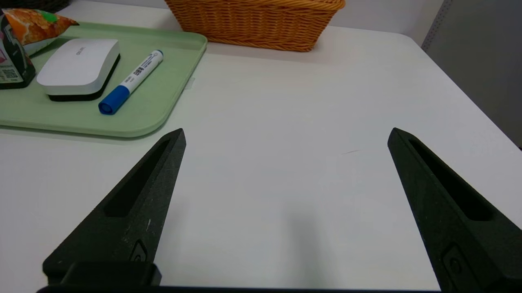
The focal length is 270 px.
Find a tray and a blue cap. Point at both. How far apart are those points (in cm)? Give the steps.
Tray: at (29, 111), depth ≈ 27.4 cm
Blue cap: at (111, 103), depth ≈ 27.5 cm
Gap in the image plane ≈ 8.6 cm
Depth gap = 27.5 - 27.4 = 0.1 cm
Straight-line distance = sqrt(gap in the image plane^2 + depth gap^2) = sqrt(8.6^2 + 0.1^2) = 8.6 cm
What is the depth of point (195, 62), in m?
0.368
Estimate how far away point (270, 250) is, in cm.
18.7
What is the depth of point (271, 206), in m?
0.215
